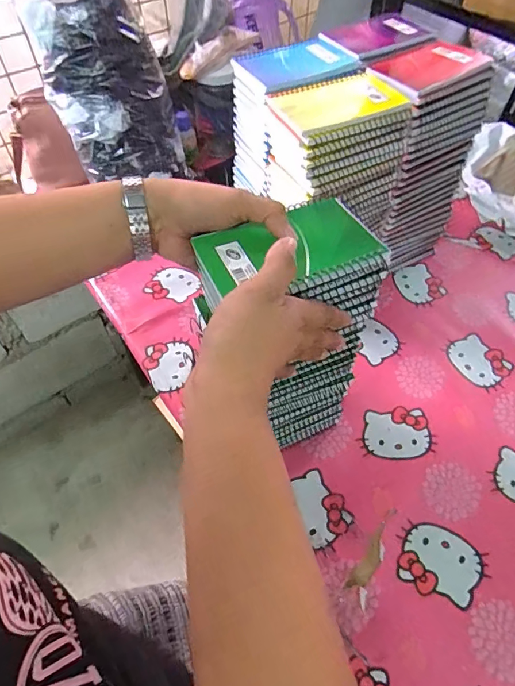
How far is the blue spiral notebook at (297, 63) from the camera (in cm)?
53.1
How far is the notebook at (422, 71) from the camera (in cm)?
52.6
